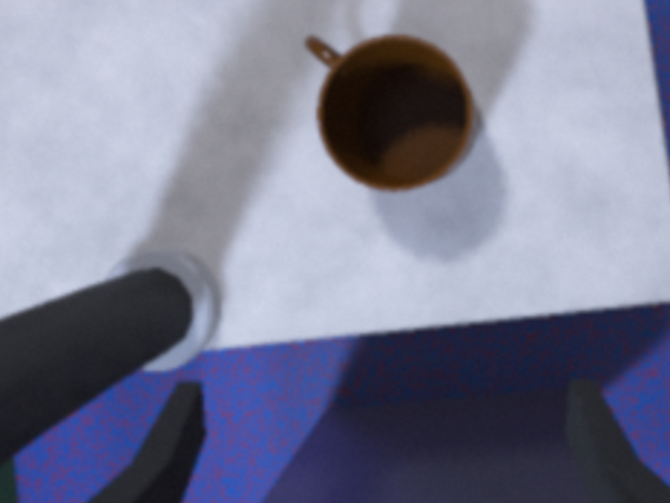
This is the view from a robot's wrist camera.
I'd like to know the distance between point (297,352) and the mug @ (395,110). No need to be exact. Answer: 108 cm
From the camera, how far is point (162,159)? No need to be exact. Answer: 56 cm
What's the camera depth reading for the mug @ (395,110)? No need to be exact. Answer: 51 cm
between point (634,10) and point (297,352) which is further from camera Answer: Point (297,352)
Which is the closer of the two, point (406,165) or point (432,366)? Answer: Point (406,165)
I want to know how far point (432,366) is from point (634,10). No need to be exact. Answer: 109 cm
